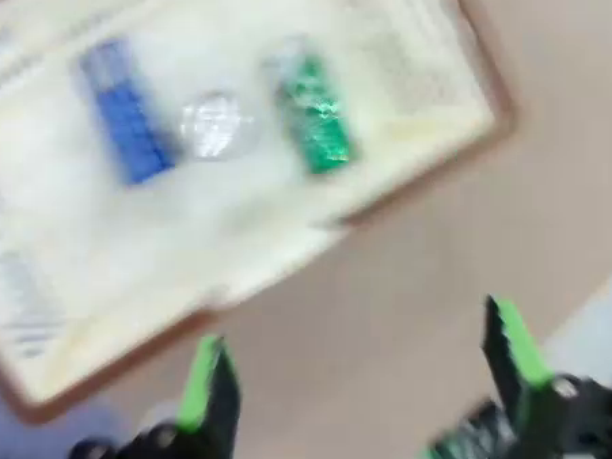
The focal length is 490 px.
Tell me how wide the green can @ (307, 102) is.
5.5 cm
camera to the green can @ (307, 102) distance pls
44.3 cm
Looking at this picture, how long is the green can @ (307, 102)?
12.9 cm
